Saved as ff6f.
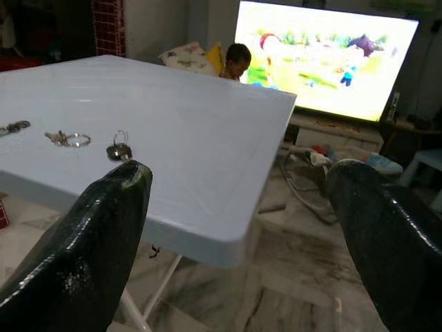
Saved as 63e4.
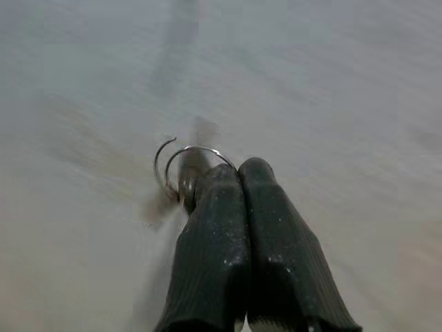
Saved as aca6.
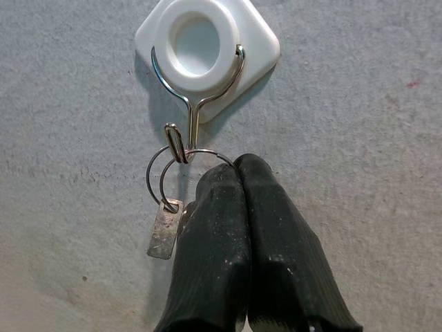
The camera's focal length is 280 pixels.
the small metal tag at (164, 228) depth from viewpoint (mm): 106
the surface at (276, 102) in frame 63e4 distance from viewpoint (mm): 140
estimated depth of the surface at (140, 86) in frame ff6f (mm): 826
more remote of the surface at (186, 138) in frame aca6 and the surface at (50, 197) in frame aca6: surface at (50, 197) in frame aca6
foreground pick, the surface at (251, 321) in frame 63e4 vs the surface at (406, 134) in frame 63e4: surface at (251, 321) in frame 63e4
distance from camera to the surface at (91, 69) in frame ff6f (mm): 923
